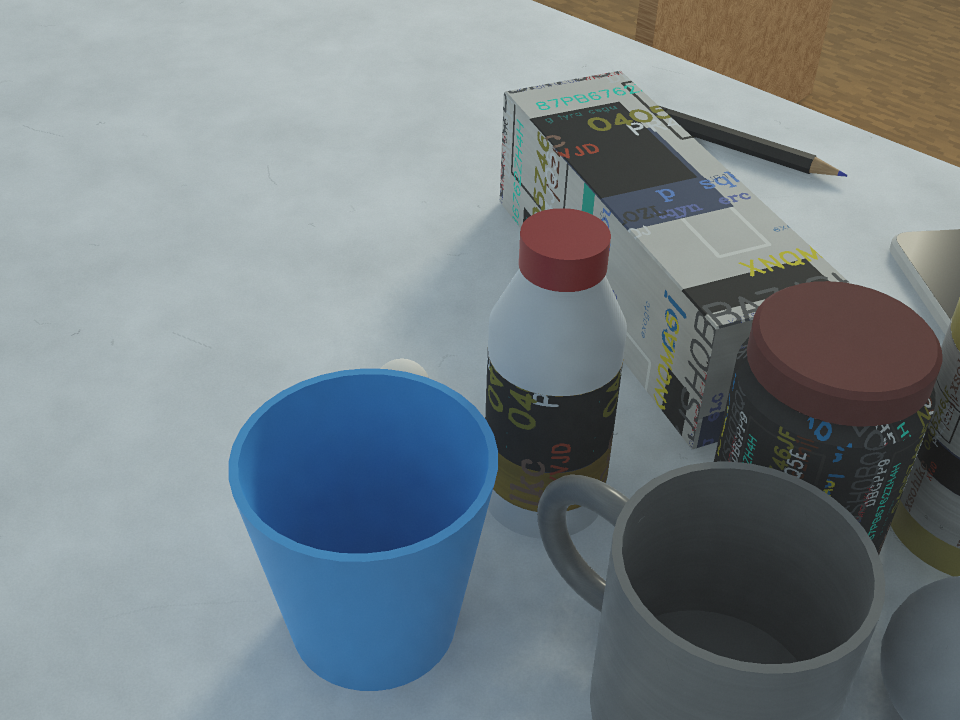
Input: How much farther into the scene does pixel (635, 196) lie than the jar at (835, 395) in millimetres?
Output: 145 mm.
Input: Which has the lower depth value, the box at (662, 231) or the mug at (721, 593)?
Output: The mug.
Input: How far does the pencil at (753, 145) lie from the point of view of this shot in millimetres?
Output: 661 mm.
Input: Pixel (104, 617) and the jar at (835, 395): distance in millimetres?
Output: 263 mm.
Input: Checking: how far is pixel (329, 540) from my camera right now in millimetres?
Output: 422 mm.
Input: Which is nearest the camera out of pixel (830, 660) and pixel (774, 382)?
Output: Pixel (830, 660).
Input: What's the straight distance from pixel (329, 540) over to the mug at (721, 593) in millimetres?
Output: 141 mm.
